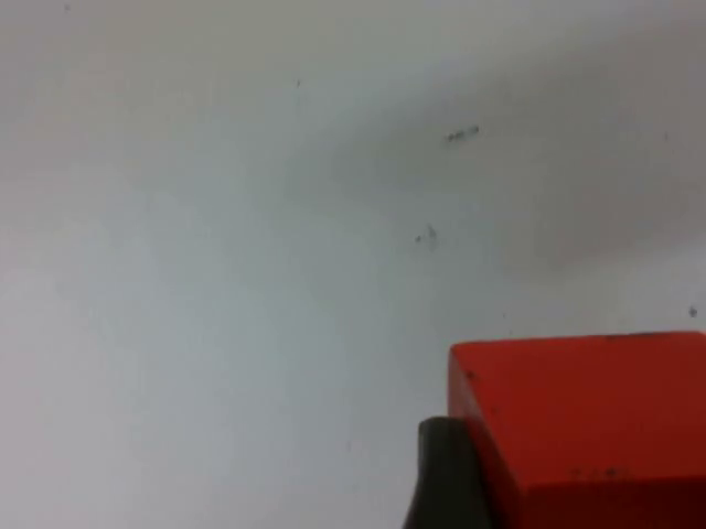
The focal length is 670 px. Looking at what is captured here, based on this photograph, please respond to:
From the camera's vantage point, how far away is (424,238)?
0.24 metres

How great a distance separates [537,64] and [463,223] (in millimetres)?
57

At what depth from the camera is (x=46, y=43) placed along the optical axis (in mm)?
207

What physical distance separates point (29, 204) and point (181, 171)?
0.05 m

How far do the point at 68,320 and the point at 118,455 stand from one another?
0.05 metres

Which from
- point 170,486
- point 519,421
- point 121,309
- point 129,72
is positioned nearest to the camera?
point 519,421

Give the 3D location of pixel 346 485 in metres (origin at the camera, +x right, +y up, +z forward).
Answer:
(-0.002, -0.079, 0.262)

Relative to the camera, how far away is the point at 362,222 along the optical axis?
0.765 ft

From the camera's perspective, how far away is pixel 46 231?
223 mm

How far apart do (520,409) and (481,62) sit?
0.15m

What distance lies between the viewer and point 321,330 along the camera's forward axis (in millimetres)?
243

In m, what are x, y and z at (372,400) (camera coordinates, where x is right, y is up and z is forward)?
(0.008, -0.044, 0.253)

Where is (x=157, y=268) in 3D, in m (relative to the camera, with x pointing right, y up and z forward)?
(-0.066, 0.005, 0.230)

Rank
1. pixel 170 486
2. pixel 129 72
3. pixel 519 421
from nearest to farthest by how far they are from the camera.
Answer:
pixel 519 421 < pixel 129 72 < pixel 170 486

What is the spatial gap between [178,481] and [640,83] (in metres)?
0.22

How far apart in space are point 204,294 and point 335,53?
9.2 cm

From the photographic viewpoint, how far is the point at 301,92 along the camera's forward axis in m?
0.22

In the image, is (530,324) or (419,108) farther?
(530,324)

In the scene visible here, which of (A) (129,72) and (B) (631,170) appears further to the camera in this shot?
(B) (631,170)

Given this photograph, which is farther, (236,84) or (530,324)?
(530,324)

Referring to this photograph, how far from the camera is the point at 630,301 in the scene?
0.828ft

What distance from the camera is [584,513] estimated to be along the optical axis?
8.1 cm

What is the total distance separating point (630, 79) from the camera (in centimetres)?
22.9
